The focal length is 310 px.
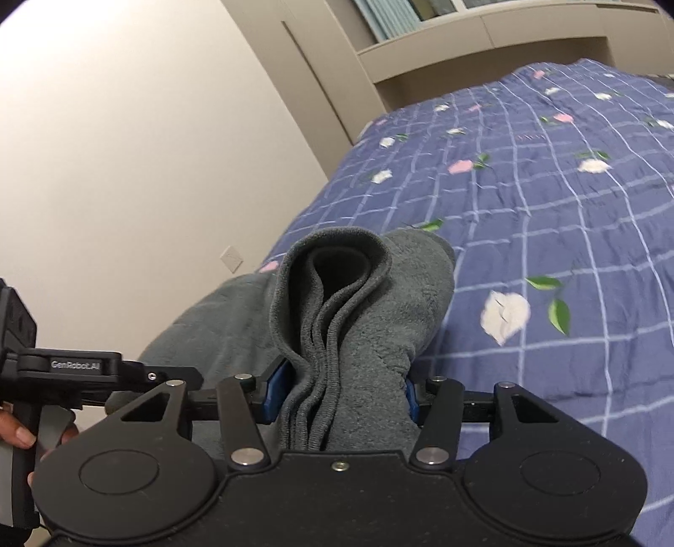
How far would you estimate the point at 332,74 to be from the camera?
4.736 ft

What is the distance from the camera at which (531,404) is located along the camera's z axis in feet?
0.244

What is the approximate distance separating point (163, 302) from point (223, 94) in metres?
1.051

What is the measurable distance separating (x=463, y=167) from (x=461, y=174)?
27mm

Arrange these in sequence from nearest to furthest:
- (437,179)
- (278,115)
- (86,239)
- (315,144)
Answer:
(437,179), (86,239), (278,115), (315,144)

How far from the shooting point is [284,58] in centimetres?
142.7

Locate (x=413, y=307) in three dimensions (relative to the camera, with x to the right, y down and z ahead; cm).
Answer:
(3.3, 0.8, 14.4)

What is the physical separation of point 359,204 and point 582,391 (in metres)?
0.437

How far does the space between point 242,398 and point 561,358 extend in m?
0.204

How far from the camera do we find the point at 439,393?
0.087 meters

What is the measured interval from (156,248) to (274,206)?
0.685m

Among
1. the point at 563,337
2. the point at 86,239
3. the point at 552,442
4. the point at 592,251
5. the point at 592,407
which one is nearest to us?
the point at 552,442

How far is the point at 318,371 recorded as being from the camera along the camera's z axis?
0.122 metres

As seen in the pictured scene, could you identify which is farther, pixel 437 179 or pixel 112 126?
pixel 112 126

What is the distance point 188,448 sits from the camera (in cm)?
5.4

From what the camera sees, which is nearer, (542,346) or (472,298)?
(542,346)

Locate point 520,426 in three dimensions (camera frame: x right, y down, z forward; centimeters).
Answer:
(4.3, 3.3, 6.2)

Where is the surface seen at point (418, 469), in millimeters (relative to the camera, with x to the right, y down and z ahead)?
(15, 35, 53)

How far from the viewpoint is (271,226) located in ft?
4.933

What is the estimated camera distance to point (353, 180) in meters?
0.633

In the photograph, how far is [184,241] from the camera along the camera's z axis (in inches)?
43.52

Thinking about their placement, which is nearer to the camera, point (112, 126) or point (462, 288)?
point (462, 288)

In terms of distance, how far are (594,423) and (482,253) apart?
0.650ft
